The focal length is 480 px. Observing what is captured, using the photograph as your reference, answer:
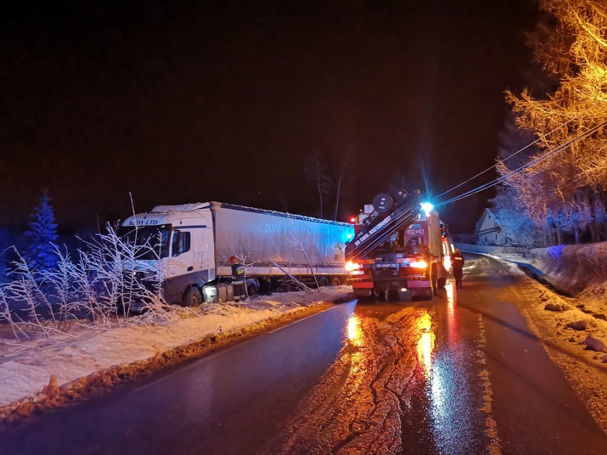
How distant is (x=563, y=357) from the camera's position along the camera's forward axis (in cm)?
786

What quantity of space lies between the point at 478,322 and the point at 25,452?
9.59m

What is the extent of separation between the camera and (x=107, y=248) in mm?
11375

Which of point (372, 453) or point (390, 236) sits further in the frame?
point (390, 236)

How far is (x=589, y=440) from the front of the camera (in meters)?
4.60

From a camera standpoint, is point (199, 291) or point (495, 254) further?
point (495, 254)

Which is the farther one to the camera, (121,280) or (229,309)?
(229,309)

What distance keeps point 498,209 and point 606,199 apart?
1342 inches

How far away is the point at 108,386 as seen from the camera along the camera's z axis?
22.5ft

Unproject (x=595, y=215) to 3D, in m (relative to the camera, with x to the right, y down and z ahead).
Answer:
(11.79, -0.49, 19.25)

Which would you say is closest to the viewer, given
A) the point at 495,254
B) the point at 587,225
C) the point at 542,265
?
the point at 587,225

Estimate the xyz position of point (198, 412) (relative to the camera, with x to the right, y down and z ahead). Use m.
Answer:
(-1.24, 2.18, 5.61)

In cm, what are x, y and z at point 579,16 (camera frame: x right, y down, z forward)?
(570, -437, 983)

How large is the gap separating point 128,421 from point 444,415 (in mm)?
3556

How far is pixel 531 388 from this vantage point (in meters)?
6.28

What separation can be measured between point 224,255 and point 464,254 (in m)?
54.2

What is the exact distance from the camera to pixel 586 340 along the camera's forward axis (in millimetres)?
8531

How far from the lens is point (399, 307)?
1449cm

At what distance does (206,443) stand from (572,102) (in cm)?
1059

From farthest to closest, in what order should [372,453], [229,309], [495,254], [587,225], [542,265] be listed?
[495,254] → [542,265] → [587,225] → [229,309] → [372,453]

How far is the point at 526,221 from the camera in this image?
1662 inches

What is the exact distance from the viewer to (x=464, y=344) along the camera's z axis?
29.5 feet

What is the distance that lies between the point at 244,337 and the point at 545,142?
8736mm
